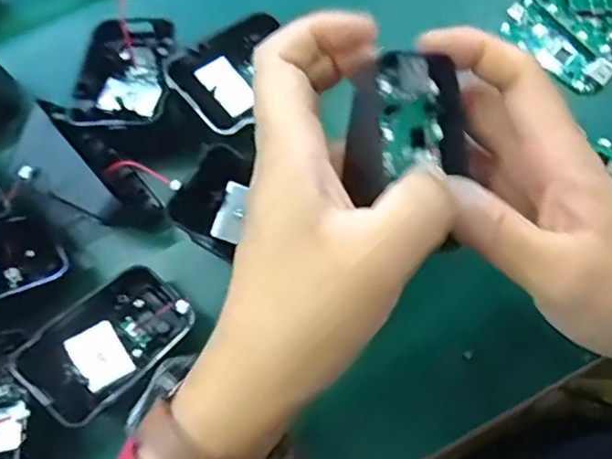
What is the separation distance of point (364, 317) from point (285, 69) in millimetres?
86

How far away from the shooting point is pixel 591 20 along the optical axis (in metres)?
0.307

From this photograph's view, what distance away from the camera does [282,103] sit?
0.195 meters

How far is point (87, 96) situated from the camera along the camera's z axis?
30.6cm

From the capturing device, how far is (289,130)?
0.191m

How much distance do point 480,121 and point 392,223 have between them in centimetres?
7.2

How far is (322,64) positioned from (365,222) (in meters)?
0.078

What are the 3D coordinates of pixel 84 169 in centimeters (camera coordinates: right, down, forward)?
(-9.7, -2.6, 28.3)

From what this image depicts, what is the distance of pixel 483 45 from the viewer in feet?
0.675

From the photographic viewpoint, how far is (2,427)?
0.911ft

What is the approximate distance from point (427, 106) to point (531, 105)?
37mm

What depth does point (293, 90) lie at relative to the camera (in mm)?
198

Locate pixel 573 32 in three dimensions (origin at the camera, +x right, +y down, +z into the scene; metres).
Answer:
(0.145, -0.106, 0.309)

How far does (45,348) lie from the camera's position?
0.272 metres

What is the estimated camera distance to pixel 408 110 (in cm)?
20.6

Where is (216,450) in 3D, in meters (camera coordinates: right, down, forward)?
(-0.026, 0.069, 0.187)

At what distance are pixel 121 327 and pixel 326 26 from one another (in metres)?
0.171
